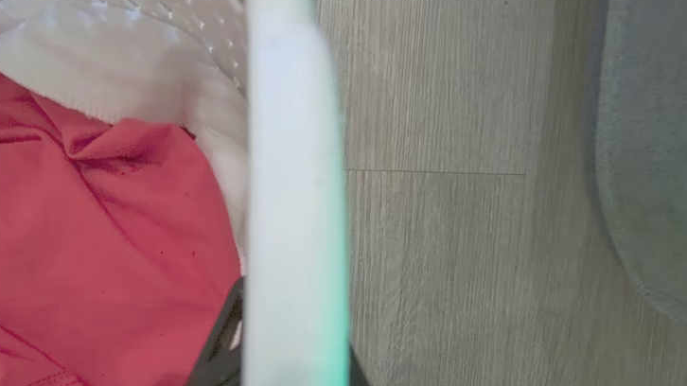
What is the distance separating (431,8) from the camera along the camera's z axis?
1.194 ft

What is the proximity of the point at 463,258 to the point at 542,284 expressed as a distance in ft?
0.200

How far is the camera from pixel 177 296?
156mm

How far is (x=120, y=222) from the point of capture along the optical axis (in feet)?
0.517

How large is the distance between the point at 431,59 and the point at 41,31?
27.8 cm

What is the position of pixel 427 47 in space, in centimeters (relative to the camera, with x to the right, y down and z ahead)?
(6.1, -10.8, 36.5)

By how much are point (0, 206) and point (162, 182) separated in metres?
0.055

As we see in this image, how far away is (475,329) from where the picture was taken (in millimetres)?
369

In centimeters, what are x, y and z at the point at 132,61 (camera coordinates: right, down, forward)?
(-7.4, -4.7, 15.7)

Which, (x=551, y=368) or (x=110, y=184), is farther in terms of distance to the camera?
(x=551, y=368)

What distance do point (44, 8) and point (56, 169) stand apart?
57mm

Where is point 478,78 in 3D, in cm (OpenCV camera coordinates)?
(9.8, -8.4, 36.6)

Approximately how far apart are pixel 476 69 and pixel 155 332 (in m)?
0.301

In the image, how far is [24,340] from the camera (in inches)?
5.78

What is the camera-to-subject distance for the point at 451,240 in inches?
14.48

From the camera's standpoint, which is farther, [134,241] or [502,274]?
[502,274]

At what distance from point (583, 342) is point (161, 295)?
34.2 cm

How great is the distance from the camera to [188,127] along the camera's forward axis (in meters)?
0.174

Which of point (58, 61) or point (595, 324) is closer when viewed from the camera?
point (58, 61)

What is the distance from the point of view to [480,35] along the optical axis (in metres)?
0.365

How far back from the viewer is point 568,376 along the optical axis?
0.377 meters
